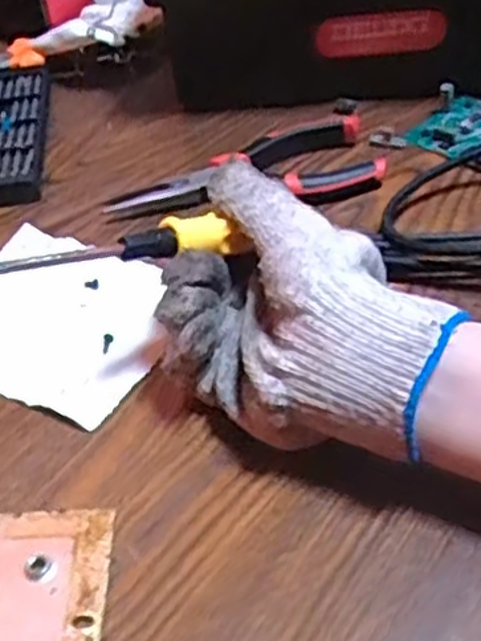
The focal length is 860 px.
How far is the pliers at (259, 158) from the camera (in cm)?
49.9
